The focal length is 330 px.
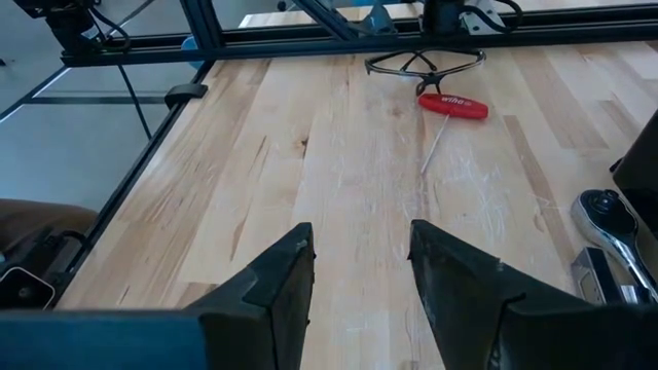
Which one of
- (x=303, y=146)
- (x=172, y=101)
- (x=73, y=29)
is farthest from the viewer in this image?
(x=73, y=29)

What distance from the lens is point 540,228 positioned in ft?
0.904

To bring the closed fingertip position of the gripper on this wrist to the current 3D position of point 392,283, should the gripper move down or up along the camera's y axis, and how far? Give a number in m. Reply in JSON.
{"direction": "down", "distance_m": 0.059}

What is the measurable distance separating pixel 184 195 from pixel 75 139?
5.657 feet

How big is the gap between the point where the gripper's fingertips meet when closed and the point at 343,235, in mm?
184

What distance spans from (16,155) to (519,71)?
210.6 centimetres

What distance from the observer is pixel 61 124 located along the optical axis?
5.744 ft

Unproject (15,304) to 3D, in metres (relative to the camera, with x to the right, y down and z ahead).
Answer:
(-0.231, 0.091, 0.246)

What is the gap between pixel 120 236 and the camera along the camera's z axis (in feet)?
1.031

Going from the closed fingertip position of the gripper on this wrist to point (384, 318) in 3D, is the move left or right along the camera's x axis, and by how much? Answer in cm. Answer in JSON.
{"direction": "right", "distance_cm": 3.0}

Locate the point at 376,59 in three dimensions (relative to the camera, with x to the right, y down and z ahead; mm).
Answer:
(71, -177, 477)

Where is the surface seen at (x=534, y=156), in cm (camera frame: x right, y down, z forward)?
(20.6, -2.6, 33.0)

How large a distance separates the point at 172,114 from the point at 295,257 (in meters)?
0.435

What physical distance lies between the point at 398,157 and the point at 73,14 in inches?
22.40

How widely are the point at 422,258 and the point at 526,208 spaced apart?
0.246 metres

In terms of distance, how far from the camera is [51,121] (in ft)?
5.824

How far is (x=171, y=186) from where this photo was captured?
13.95 inches

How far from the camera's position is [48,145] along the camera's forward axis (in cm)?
163.2

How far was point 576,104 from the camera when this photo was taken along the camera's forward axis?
37.8 cm

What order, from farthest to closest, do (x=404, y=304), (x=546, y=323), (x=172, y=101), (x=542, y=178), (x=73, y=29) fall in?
(x=73, y=29) → (x=172, y=101) → (x=542, y=178) → (x=404, y=304) → (x=546, y=323)

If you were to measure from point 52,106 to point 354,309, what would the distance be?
2.340 meters

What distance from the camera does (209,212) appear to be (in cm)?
32.4

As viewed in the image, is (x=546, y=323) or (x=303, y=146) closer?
(x=546, y=323)

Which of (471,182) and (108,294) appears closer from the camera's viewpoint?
(108,294)

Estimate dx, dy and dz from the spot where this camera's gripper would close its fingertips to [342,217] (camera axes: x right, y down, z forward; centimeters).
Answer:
(0.4, 1.3, 19.5)

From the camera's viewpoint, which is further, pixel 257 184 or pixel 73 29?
pixel 73 29

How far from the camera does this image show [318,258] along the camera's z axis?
27.9cm
